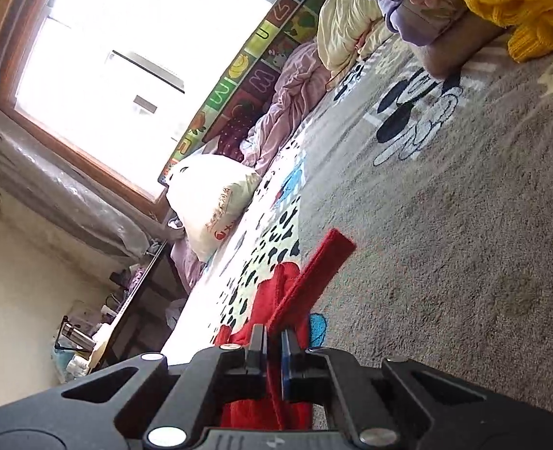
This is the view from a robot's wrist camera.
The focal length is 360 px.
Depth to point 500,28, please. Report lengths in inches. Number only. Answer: 11.2
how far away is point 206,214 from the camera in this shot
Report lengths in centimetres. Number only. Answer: 129.7
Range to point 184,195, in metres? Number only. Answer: 1.392
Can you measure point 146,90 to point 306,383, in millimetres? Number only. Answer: 2083
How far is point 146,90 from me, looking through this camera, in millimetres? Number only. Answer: 1855
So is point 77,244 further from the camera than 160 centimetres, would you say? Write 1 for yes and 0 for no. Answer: 1
